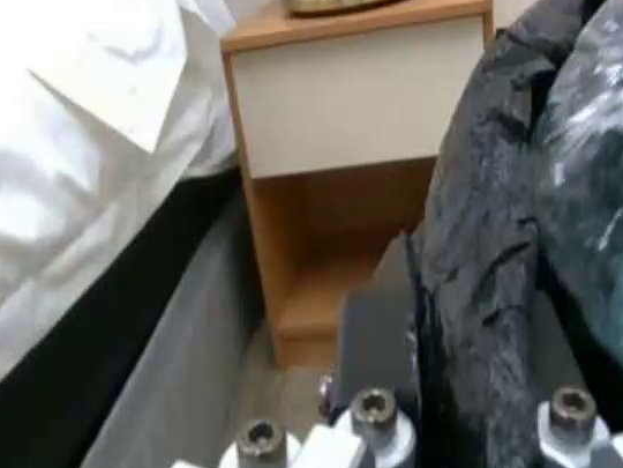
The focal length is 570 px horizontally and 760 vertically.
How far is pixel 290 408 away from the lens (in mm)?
930

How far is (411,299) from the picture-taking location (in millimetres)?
113

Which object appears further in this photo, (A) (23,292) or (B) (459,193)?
(A) (23,292)

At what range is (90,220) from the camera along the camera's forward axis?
573mm

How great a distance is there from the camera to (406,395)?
0.304ft

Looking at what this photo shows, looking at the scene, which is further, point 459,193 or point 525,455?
point 459,193

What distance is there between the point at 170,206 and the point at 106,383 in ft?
0.850

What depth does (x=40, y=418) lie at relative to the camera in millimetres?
569

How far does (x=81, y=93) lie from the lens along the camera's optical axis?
0.538 meters

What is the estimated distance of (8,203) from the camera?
1.537 feet

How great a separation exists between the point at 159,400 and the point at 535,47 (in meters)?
0.666

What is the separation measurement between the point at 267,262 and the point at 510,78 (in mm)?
837

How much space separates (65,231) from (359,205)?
77.1cm

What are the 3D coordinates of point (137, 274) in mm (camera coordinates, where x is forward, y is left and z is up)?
(775, 225, -42)

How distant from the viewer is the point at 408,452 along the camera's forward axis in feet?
0.284

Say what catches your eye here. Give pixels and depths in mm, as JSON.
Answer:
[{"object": "crinkly black plastic bag", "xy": [489, 327], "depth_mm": 98}]

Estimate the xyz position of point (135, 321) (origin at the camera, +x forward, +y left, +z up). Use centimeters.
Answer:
(76.0, 22.4, -8.7)
